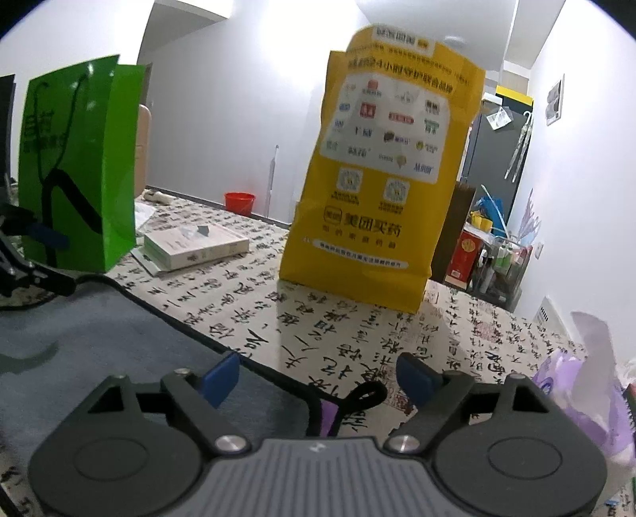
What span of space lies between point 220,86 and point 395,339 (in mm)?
3407

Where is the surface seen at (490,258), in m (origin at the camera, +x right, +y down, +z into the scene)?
(1.020, -0.167, 1.559)

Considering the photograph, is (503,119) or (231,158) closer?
(503,119)

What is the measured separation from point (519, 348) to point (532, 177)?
218.7 cm

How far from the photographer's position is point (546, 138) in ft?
4.722

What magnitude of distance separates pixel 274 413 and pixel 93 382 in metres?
0.129

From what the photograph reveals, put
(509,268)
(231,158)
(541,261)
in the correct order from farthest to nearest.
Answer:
(231,158)
(509,268)
(541,261)

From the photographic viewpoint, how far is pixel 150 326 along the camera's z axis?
22.6 centimetres

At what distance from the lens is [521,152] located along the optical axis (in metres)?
2.039

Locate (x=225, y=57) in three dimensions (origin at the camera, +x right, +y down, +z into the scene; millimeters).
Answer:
(-1052, -2540, 2425)

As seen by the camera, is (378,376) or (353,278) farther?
(353,278)

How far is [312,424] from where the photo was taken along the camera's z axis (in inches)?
6.65

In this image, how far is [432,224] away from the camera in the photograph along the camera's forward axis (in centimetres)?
29.2

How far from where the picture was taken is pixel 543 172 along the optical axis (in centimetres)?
147.7

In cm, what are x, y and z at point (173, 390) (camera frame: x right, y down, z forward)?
(-4.2, 3.0, 7.4)

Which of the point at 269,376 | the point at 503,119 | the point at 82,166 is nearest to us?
the point at 269,376

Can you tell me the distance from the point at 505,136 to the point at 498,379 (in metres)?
2.781

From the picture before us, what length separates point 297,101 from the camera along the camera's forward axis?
2364 millimetres

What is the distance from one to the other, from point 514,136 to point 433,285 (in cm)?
262.8

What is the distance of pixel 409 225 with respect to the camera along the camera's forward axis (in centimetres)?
29.1

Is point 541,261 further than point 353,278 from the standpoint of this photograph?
Yes

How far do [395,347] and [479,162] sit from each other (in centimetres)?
273.2

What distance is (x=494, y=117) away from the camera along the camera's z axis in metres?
2.047
